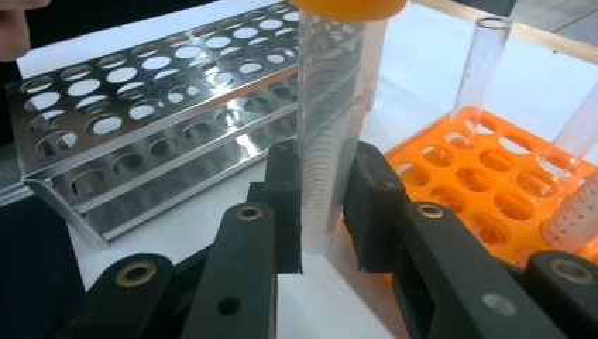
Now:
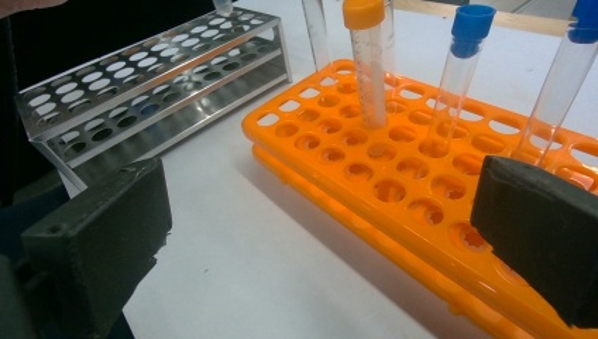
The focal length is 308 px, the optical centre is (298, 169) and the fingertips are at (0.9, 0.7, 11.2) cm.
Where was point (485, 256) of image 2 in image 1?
out of view
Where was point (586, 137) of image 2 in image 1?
out of view
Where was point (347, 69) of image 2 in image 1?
[486, 126]
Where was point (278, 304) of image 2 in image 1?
out of view
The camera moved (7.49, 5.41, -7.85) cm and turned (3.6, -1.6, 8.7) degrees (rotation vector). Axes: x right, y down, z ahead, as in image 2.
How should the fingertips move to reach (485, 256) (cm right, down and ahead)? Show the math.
In image 1: out of view, so can't triangulate
Depth: about 13.7 cm
Right of the camera = (x - centre x) * depth / focal length = (485 - 298) * 13.7 / 308 = 8.3 cm
Down from the camera = (y - centre y) * depth / focal length = (256 - 169) * 13.7 / 308 = 3.9 cm
Offset = (right, down, depth) - fingertips = (8.3, 3.9, 13.7) - (0.9, 0.7, 11.2) = (7.4, 3.2, 2.5) cm
If I closed now, would that point be between the fingertips? no
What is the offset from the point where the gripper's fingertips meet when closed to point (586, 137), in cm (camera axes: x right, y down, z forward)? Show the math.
In image 1: out of view, so can't triangulate
Depth: about 17.7 cm
Right of the camera: about 16.7 cm
Down from the camera: about -1.8 cm
Offset = (right, down, depth) - fingertips = (16.7, -1.8, 17.7) - (0.9, 0.7, 11.2) = (15.8, -2.5, 6.5) cm
If I closed now, would that point be between the fingertips? no
